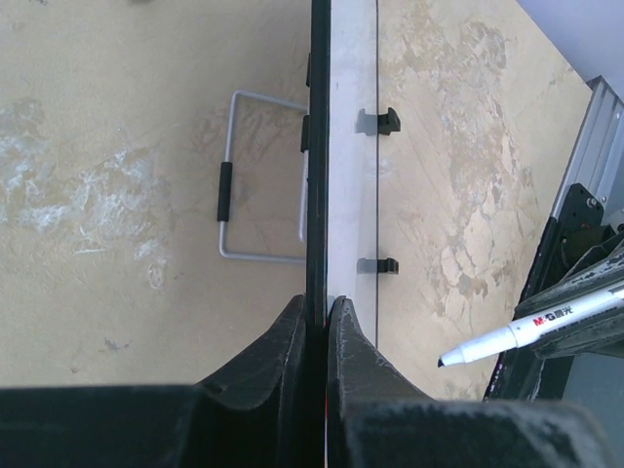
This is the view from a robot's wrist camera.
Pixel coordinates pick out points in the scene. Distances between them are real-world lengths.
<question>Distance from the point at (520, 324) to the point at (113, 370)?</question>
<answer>roughly 0.296 metres</answer>
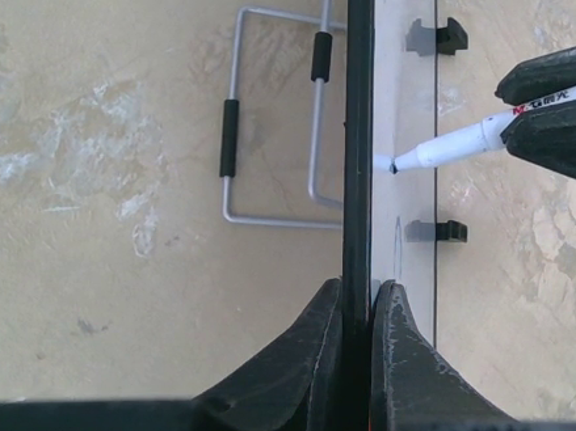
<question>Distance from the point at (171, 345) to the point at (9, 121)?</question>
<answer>roughly 0.168 metres</answer>
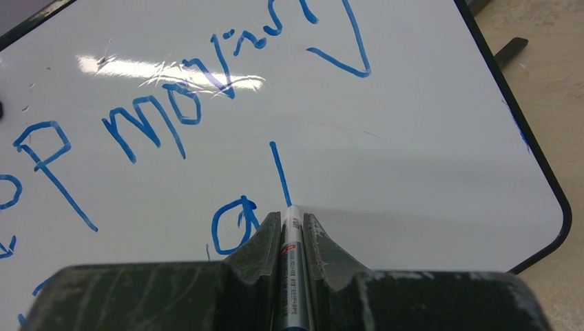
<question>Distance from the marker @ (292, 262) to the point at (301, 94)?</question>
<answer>roughly 0.098 metres</answer>
